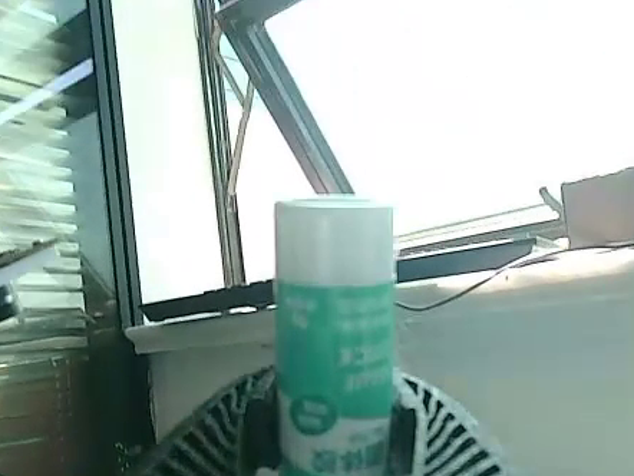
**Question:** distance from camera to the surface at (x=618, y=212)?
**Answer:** approximately 468 mm

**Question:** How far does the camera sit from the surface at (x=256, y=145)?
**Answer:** approximately 1039 mm

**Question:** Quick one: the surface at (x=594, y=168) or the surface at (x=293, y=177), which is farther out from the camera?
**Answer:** the surface at (x=293, y=177)

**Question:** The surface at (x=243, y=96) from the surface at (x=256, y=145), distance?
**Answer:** approximately 79 mm

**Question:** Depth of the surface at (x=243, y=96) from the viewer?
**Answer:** approximately 1041 mm

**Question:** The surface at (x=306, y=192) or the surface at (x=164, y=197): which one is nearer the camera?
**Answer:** the surface at (x=164, y=197)

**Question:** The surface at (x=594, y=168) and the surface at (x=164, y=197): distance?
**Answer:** approximately 589 mm

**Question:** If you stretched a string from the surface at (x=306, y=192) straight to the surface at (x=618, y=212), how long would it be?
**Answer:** approximately 686 mm

